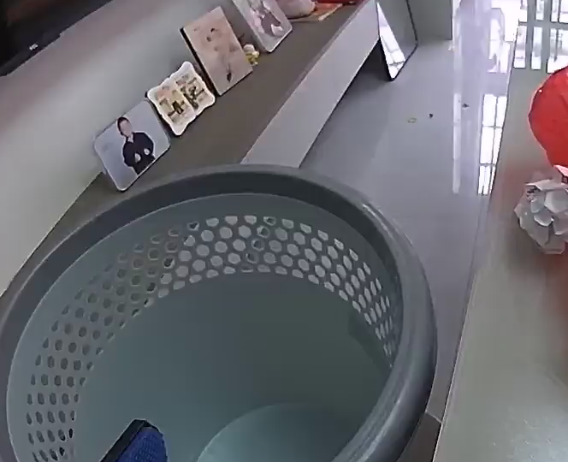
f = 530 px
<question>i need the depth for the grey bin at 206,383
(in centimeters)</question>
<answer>43.8 cm</answer>
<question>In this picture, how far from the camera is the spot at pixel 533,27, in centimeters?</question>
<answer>42.0 cm</answer>
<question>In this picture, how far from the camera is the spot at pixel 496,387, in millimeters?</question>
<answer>175 mm</answer>
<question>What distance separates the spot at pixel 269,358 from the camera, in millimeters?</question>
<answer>438 mm</answer>
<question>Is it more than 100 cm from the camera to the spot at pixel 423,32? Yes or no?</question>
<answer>yes</answer>
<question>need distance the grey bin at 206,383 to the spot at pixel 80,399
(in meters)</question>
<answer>0.124 m</answer>
